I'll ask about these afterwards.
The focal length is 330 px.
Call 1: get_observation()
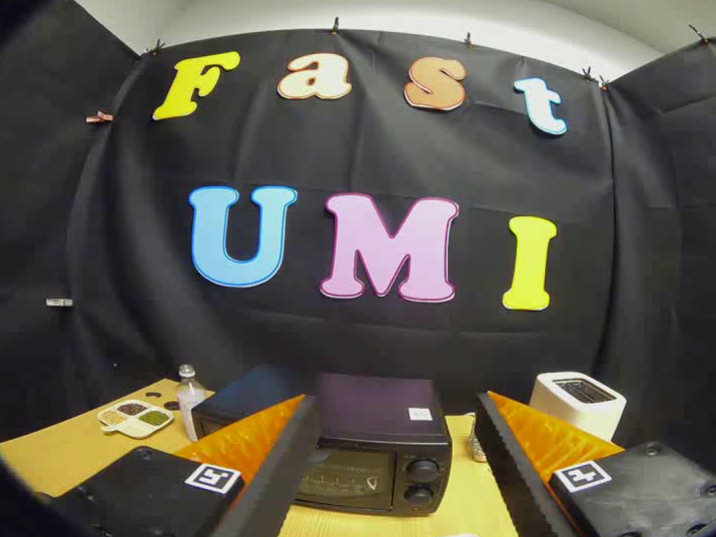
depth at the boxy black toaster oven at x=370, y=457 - 32.4 cm
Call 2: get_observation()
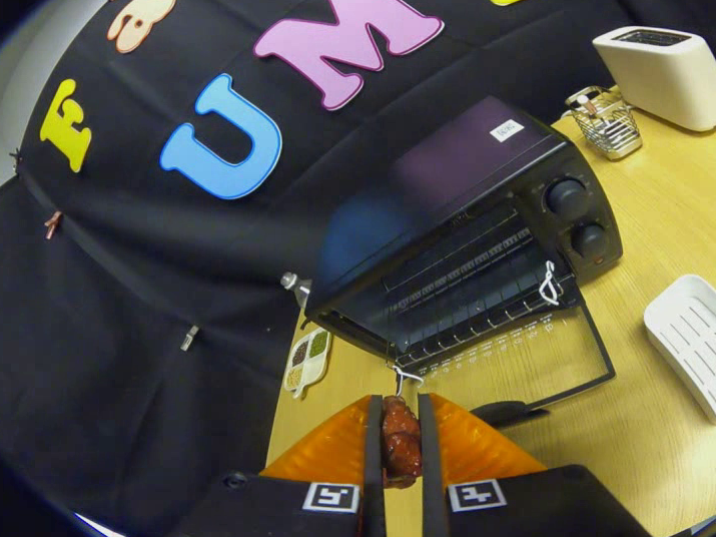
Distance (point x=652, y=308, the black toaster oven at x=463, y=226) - 18.9 cm
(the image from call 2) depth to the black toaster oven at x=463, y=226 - 26.3 cm
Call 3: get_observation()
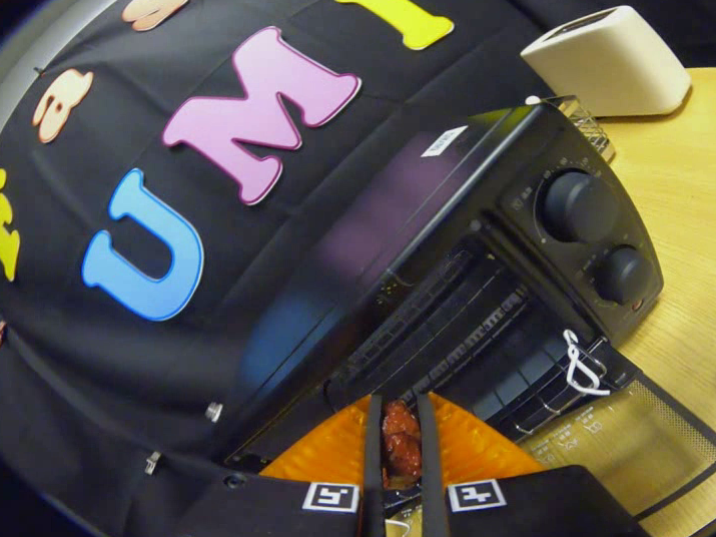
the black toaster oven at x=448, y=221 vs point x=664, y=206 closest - The black toaster oven at x=448, y=221
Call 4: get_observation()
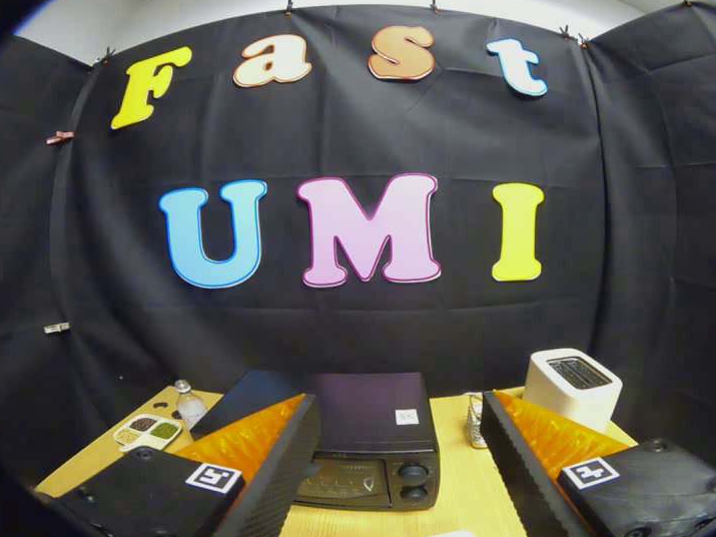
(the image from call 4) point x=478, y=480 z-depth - 39.8 cm
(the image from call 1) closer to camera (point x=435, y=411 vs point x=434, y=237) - Point x=435, y=411
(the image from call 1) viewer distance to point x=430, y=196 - 87.4 cm
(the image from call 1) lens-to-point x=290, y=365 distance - 85.6 cm
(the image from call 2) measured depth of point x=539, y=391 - 27.6 cm
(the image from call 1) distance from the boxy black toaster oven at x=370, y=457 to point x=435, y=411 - 12.2 cm
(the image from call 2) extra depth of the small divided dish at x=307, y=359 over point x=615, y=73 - 35.9 cm
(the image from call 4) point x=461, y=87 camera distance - 83.8 cm
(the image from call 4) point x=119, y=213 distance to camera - 84.1 cm
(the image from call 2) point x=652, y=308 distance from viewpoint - 18.9 cm
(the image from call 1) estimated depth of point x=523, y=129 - 89.6 cm
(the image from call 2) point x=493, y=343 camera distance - 36.3 cm
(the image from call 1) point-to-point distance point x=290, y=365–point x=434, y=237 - 56.0 cm
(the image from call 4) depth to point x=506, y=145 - 85.4 cm
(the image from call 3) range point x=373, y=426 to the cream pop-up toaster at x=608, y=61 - 46.0 cm
